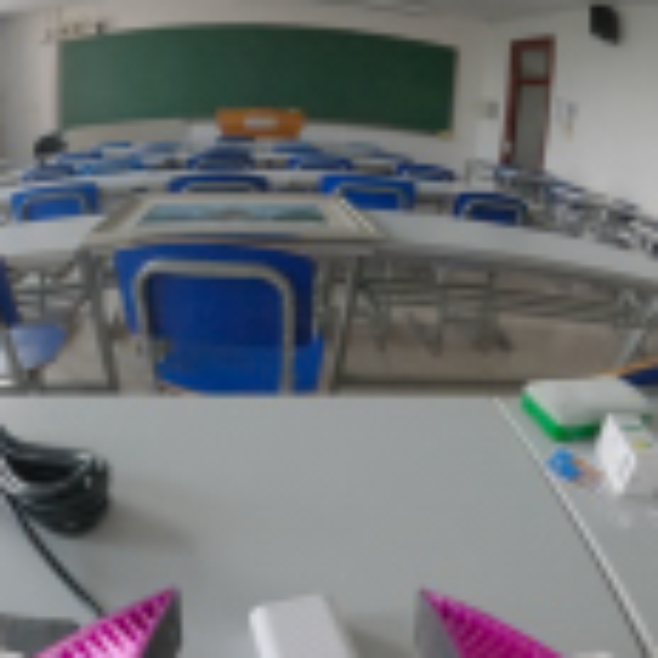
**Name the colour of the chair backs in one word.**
Blue

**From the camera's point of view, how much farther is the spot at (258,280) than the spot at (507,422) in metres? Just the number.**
0.38

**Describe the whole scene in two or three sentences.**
This is a classroom seen from a desk, with rows of desks and chairs facing a large board at the front and a door on the right. On the nearest desk are a coiled cable on the left, a white object at the bottom between two pink gripper fingers, and some small items on the right.

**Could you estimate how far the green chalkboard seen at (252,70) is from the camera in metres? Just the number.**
5.96

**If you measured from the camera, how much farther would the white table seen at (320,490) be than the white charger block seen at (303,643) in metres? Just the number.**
0.15

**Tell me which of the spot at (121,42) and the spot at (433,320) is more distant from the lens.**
spot at (121,42)

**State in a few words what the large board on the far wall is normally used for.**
Writing with chalk during lessons

